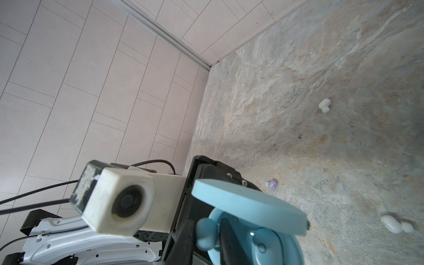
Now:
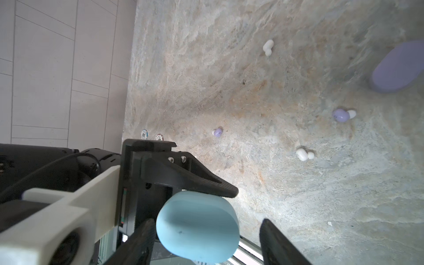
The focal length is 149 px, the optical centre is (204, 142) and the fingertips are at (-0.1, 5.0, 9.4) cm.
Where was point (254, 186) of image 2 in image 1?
[323, 258]
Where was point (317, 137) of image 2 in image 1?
[413, 203]
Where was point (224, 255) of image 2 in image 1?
out of view
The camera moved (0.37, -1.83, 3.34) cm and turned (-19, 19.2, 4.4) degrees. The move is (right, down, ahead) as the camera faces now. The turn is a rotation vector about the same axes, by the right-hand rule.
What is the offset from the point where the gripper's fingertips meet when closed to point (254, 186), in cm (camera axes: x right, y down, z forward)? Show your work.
Match in image 1: (323, 258)
Lens distortion: small
Corrected for the turn = (323, 258) rotated by (19, -19.2, -4.4) degrees = (250, 177)
Parallax in y = 177 - 186 = -9 px, too small to triangulate
Depth ≈ 32.5 cm
Right of the camera ≈ 11.0 cm
Down from the camera ≈ 9.0 cm
Offset = (right, down, depth) - fingertips = (11.0, 9.0, 32.5) - (-0.1, 5.0, 9.4) = (11.1, 4.0, 23.1) cm
Between the fingers? no
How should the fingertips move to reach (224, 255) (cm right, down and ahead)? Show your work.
Match in image 1: out of view, so can't triangulate
Depth ≈ 10.5 cm
Right of the camera ≈ 1.5 cm
Down from the camera ≈ 7.4 cm
Offset = (right, down, depth) - fingertips = (1.5, 7.4, 10.5) - (-0.1, 5.0, 9.4) = (1.6, 2.4, 1.1) cm
Between the fingers? no
